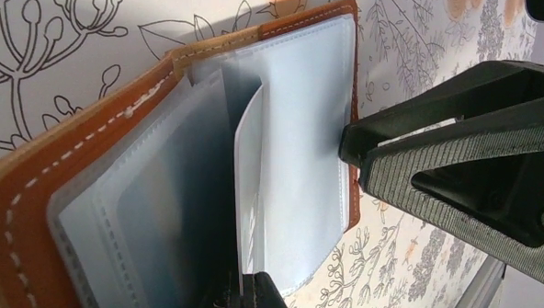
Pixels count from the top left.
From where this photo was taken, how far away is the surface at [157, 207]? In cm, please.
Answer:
It's about 8.9 cm away.
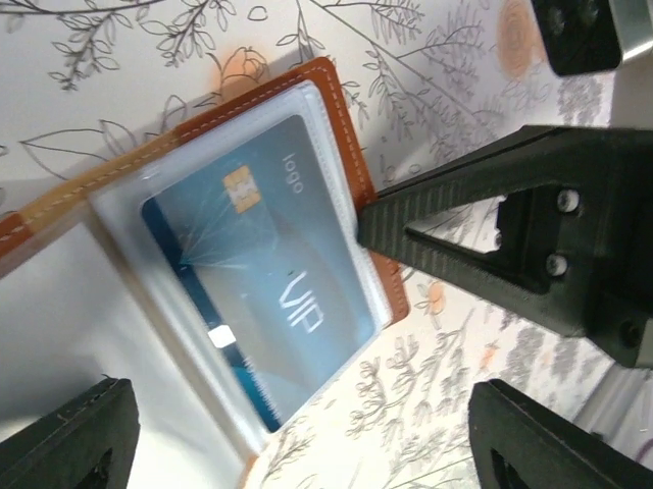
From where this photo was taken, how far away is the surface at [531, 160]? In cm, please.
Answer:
It's about 13.8 cm away.
